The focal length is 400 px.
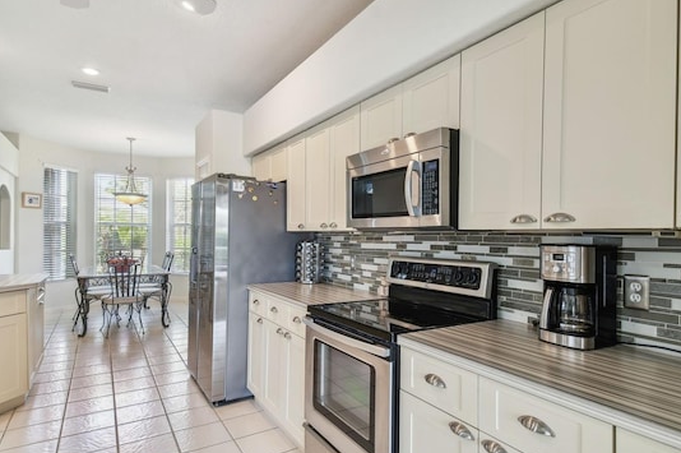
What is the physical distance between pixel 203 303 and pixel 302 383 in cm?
133

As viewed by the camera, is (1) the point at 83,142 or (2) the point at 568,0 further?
(1) the point at 83,142

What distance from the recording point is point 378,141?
2217 millimetres

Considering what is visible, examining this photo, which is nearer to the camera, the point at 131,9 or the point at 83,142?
the point at 131,9

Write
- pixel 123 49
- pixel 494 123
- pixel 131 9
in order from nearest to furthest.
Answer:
pixel 494 123
pixel 131 9
pixel 123 49

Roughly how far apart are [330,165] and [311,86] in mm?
548

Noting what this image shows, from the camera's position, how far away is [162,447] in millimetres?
2420

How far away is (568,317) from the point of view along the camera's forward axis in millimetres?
1448

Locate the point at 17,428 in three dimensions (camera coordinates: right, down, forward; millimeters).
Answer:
(-2134, 1332, 2647)

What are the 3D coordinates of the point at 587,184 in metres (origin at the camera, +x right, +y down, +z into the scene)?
(0.80, -0.14, 1.28)

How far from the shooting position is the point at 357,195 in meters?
2.29

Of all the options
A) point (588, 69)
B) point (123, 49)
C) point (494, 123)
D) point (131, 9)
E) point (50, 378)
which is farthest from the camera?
point (50, 378)

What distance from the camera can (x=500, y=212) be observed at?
155cm

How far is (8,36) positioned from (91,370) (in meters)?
2.83

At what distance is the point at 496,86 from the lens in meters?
1.56

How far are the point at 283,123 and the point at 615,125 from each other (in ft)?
7.57

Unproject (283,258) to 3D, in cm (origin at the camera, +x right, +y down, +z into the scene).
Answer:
(-47, 26, 328)

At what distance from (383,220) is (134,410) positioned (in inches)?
93.5

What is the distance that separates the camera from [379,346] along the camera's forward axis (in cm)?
161

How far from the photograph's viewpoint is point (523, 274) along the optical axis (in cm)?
179

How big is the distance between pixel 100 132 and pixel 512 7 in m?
5.61

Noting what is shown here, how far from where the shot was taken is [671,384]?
41.4 inches
